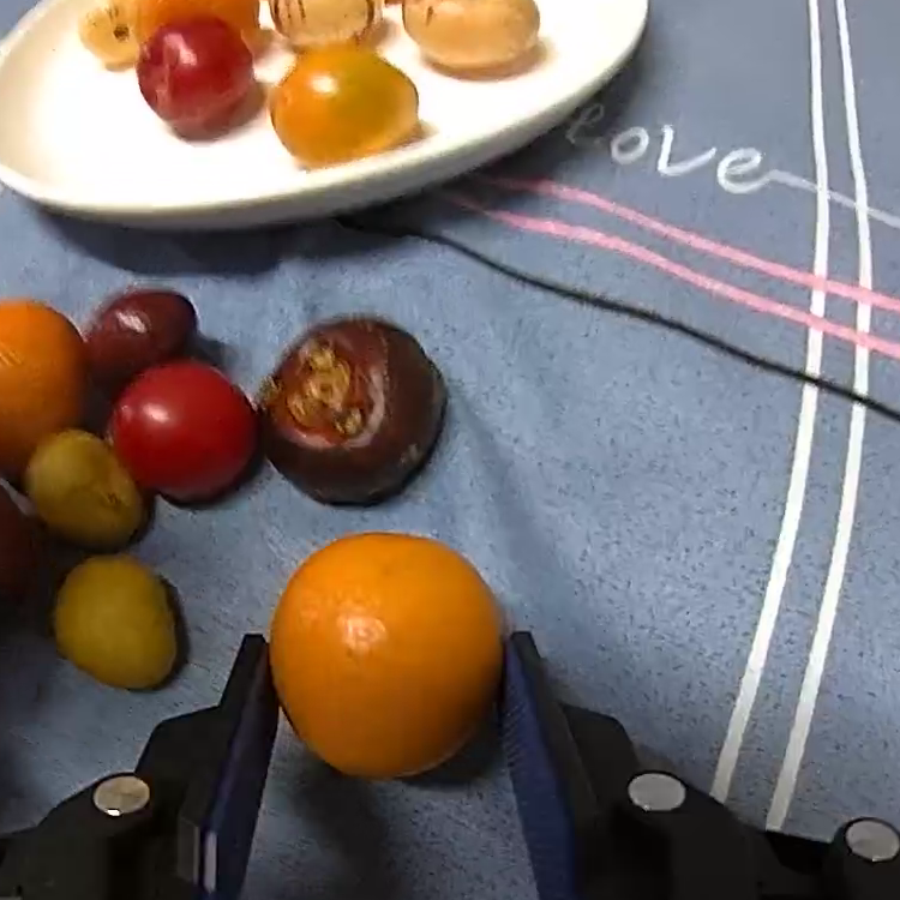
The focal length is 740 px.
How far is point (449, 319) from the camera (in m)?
0.182
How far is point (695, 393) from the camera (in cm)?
16.1
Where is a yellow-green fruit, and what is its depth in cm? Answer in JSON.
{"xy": [112, 607], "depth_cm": 13.8}
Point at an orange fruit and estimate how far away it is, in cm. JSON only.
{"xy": [385, 635], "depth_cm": 10.1}
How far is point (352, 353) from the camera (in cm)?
15.8
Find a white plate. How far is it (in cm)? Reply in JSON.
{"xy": [65, 131], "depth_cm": 24.2}
